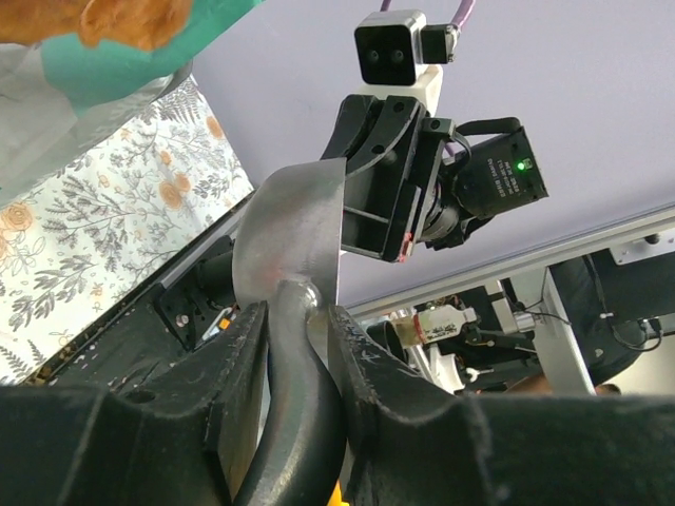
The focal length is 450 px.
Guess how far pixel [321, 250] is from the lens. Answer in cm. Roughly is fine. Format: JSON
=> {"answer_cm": 15}
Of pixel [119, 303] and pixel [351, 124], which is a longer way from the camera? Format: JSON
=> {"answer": "pixel [119, 303]"}
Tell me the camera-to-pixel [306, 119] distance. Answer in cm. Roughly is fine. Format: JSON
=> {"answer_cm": 79}
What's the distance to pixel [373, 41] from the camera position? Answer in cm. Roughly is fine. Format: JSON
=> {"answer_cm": 30}
